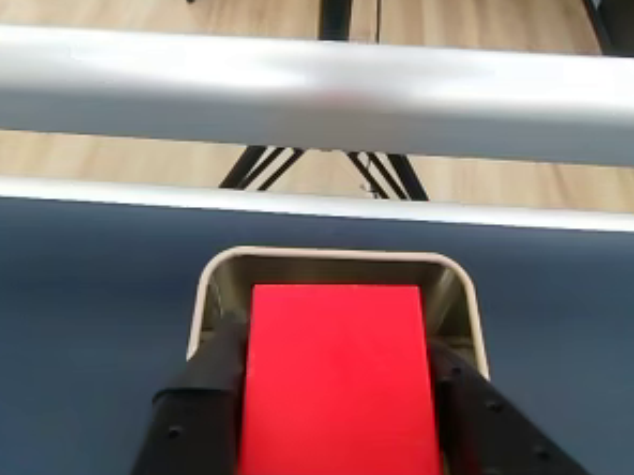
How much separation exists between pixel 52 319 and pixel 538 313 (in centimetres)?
21.5

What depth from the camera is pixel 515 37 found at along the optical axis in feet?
3.844

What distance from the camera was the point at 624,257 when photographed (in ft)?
0.849

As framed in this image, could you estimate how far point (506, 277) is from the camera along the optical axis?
0.253m

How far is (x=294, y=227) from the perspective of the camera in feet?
0.850

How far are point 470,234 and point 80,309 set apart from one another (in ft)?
0.602

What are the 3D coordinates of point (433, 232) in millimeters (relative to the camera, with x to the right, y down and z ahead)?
(57, -3, 260)

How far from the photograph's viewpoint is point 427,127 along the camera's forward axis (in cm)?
20.0

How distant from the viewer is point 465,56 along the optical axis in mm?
196

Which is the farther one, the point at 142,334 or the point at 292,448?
the point at 142,334

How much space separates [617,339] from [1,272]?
27.8 centimetres

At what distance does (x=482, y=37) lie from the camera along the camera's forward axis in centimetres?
116.8

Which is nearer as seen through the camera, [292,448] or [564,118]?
[292,448]

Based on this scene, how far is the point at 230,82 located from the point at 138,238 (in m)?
0.101

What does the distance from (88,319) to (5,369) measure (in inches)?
1.44

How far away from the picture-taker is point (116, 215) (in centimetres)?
26.1

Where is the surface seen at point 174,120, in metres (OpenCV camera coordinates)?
(-0.058, -0.047, 0.207)

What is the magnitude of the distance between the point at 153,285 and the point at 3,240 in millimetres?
78

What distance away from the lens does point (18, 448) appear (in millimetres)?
220

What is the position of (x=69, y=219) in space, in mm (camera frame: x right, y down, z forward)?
(-121, -9, 259)
